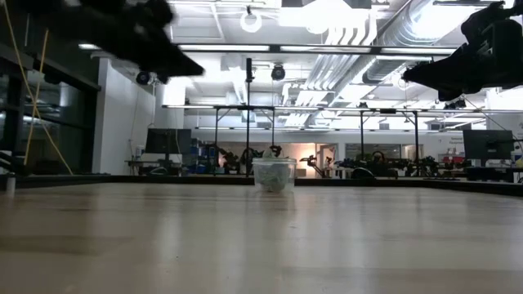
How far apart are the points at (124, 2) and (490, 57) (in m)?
0.524
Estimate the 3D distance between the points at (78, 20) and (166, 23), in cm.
12.3
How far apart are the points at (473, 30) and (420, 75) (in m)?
0.097
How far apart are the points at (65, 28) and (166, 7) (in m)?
0.149
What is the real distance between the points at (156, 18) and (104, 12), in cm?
7.4
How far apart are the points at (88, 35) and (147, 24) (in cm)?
8.9
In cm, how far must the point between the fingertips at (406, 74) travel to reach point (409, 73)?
0.6
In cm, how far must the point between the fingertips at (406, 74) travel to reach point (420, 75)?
2.0
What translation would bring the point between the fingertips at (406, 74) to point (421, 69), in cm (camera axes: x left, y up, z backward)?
-1.4, 0.3, 1.4
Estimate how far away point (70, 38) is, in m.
0.405
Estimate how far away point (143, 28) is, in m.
0.394
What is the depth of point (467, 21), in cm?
40.0
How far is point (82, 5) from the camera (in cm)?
39.4
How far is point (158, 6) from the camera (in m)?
0.400
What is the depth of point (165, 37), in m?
0.394
